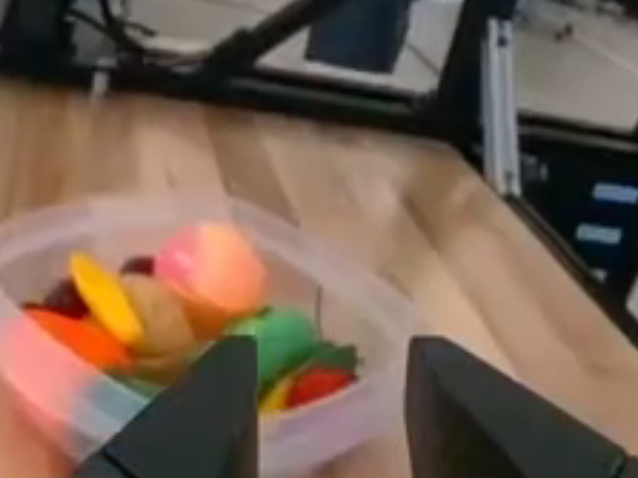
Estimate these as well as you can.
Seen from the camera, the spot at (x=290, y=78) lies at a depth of 83.6 centimeters.
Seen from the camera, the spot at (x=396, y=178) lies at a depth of 73.3 centimeters.
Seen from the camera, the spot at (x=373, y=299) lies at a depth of 42.7 centimeters.
